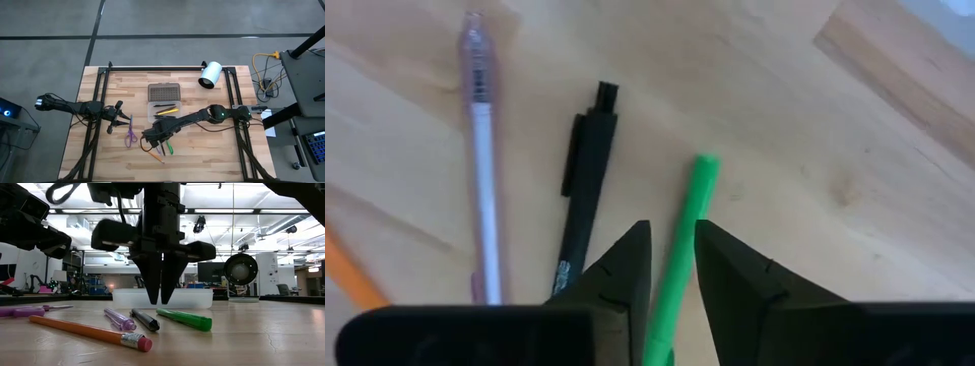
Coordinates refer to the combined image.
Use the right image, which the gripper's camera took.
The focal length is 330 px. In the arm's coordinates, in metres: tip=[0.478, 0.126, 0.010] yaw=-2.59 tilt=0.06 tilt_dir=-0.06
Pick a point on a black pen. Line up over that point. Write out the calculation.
Black pen: pixel (583, 178)
Where the gripper would land: (682, 224)
Gap right in the picture ~ -0.033 m
Gap up in the picture ~ 0.018 m
Picture right, in the arm's axes = (cos(yaw), sin(yaw)) = (cos(-2.59), sin(-2.59)) = (-0.852, -0.524)
Picture up, in the arm's axes = (-sin(yaw), cos(yaw)) = (0.524, -0.852)
Move = gap right * picture right + gap up * picture up = -0.033 * (-0.852, -0.524) + 0.018 * (0.524, -0.852) = (0.038, 0.002) m
New position = tip + move = (0.478, 0.126) + (0.038, 0.002) = (0.516, 0.128) m
Length of the move = sqrt(0.038**2 + 0.002**2) = 0.038 m
Lined up already (within 0.02 m)? 0.038 >= 0.02, so no
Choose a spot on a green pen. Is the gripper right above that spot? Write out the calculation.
Green pen: pixel (692, 198)
Where the gripper would land: (682, 224)
Gap right in the picture ~ 0.004 m
Gap up in the picture ~ 0.010 m
Picture right, in the arm's axes = (cos(yaw), sin(yaw)) = (cos(-2.59), sin(-2.59)) = (-0.852, -0.524)
Picture up, in the arm's axes = (-sin(yaw), cos(yaw)) = (0.524, -0.852)
Move = gap right * picture right + gap up * picture up = 0.004 * (-0.852, -0.524) + 0.010 * (0.524, -0.852) = (0.002, -0.011) m
New position = tip + move = (0.478, 0.126) + (0.002, -0.011) = (0.480, 0.115) m
Length of the move = sqrt(0.002**2 + (-0.011)**2) = 0.011 m
Lined up (within 0.02 m)? 0.011 < 0.02, so yes
